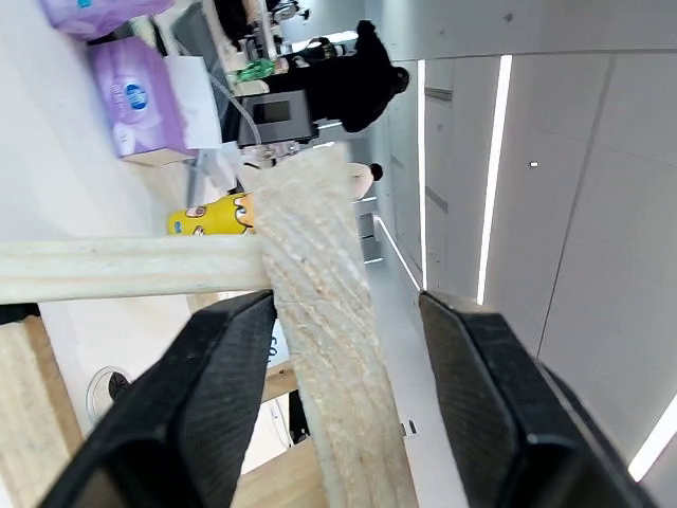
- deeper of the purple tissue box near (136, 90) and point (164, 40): point (164, 40)
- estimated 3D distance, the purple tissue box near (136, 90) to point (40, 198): 17.9 cm
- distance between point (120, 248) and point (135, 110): 36.8 cm
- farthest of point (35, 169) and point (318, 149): point (35, 169)
